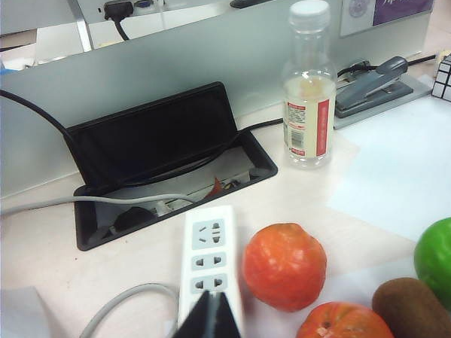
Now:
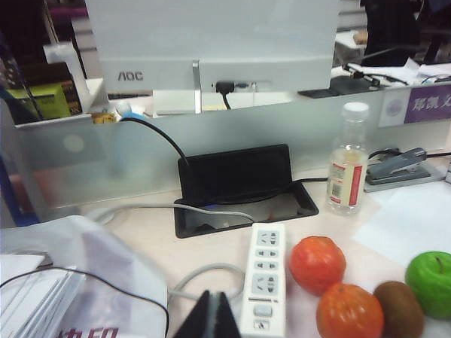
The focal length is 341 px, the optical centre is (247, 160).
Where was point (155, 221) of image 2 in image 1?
[47, 229]
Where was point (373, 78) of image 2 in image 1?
out of view
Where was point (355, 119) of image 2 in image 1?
[310, 28]
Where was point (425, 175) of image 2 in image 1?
[407, 91]
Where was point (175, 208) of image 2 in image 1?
[77, 203]
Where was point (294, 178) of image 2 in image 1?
[239, 127]
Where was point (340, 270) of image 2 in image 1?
[319, 277]
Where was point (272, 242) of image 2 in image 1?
[216, 240]
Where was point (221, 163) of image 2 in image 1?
[130, 126]
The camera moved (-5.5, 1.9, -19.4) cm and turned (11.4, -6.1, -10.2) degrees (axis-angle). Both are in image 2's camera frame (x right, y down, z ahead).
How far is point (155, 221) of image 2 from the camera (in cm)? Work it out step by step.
Match in image 1: (47, 229)
Lens distortion: small
Without the rotation = (47, 229) rotated by (-11.4, 6.1, 10.2) degrees = (70, 263)
Disparity in x = 70 - 155 = -85 px
Pixels from centre = 70 - 247 = -177 px
Depth = (focal length · move right - pixels from centre · move ahead) / disparity = (341 · (-5.5) - (-177) · (-19.4)) / (-85) = (-1875.5 - 3433.8) / (-85) = -5309.3 / (-85) = 62.5 cm
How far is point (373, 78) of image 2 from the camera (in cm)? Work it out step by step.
Match in image 1: out of view, so can't triangulate
Depth ≈ 103.8 cm
